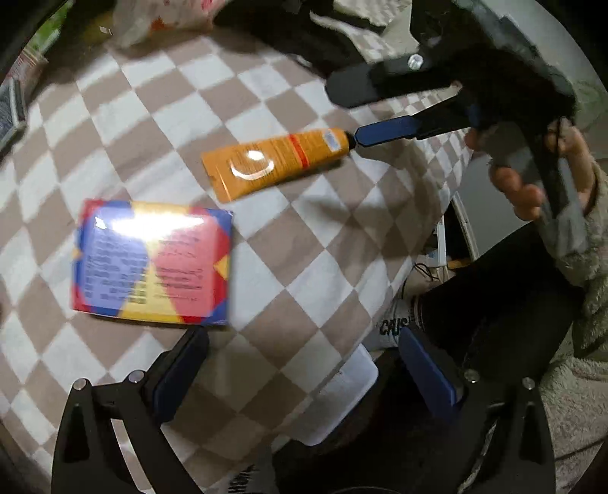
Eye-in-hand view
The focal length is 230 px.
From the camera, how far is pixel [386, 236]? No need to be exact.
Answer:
8 inches
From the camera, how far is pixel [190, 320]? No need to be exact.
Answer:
4 inches
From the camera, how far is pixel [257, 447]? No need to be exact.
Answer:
5 inches
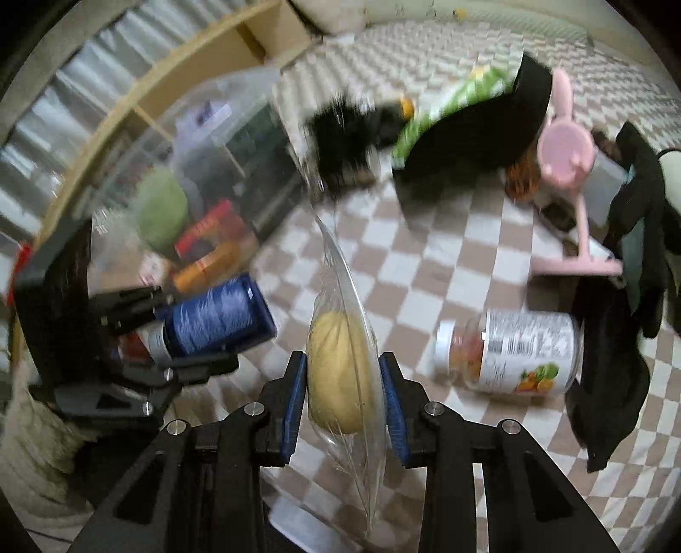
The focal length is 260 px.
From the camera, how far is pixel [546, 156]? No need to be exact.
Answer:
7 inches
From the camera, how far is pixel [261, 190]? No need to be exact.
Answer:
12 inches
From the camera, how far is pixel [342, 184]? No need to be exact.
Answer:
13 inches
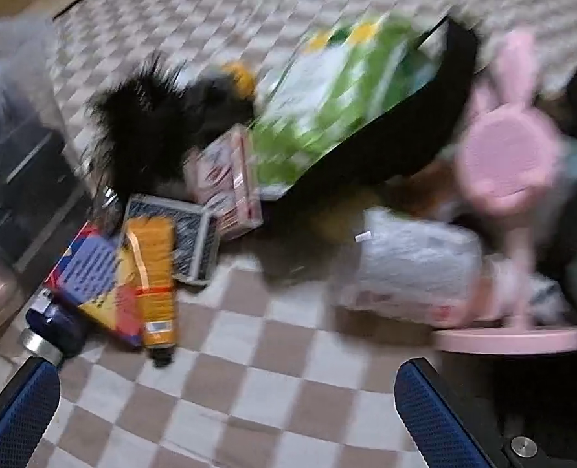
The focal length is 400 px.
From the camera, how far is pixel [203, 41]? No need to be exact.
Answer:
22 inches
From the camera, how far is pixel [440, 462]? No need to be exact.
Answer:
3 inches
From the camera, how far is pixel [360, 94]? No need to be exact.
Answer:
11 inches
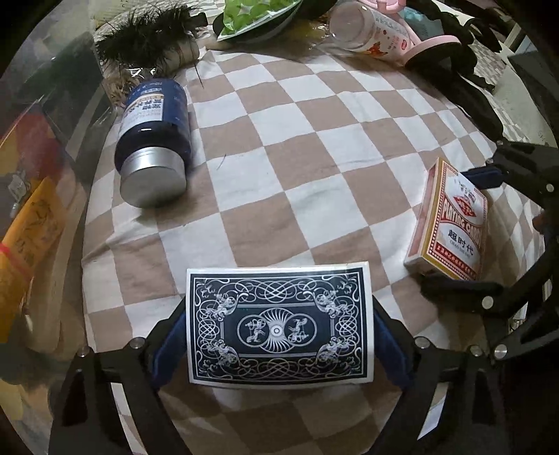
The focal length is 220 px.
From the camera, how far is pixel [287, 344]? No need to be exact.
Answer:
3 inches
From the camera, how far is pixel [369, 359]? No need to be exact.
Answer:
3 inches
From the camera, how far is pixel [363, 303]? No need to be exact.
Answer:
4 inches
